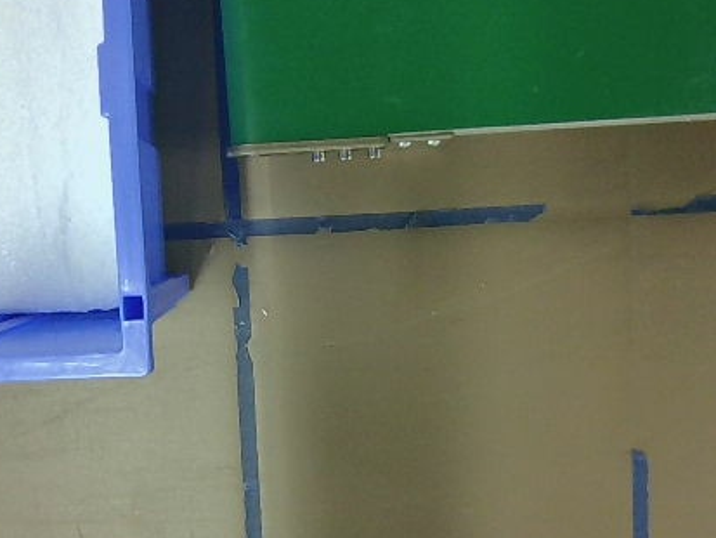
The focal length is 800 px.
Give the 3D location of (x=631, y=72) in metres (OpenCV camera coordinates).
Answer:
(0.136, -0.098, 0.413)

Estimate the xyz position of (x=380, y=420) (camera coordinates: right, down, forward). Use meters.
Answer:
(0.014, 0.092, 0.485)

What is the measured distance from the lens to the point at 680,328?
0.499 m

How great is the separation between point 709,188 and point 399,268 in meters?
0.192

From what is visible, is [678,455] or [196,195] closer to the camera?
[196,195]

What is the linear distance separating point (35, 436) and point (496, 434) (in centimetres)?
27.7

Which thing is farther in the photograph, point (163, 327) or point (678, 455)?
point (678, 455)

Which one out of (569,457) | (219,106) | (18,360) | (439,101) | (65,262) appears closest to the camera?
(18,360)

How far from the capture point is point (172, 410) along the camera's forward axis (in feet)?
1.552

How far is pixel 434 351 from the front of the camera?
486mm

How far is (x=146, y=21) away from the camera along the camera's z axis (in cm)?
43.6

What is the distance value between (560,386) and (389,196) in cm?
15.5

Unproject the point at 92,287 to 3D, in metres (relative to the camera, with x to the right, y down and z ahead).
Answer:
(-0.146, 0.010, 0.434)

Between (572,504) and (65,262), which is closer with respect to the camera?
(65,262)

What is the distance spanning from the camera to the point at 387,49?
0.402 meters

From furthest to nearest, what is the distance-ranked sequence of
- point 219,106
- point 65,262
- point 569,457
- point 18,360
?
point 569,457 > point 219,106 > point 65,262 > point 18,360

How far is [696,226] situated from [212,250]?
0.290 m

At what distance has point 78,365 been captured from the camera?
1.078 feet

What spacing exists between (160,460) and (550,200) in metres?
0.280

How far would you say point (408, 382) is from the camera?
1.592ft

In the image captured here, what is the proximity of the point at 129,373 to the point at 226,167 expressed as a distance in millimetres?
173

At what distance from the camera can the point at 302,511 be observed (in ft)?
1.587

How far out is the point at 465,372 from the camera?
1.601ft
